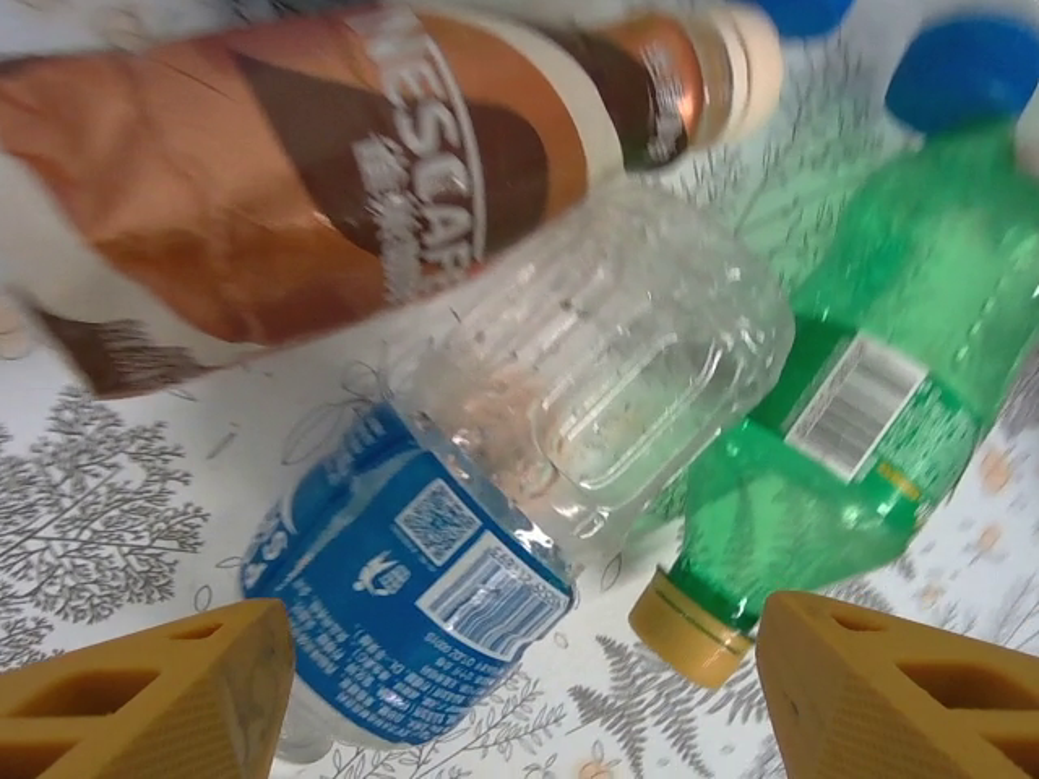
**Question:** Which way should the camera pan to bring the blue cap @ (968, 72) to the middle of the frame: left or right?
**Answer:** Right

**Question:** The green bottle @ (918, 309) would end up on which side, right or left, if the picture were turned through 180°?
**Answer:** Left

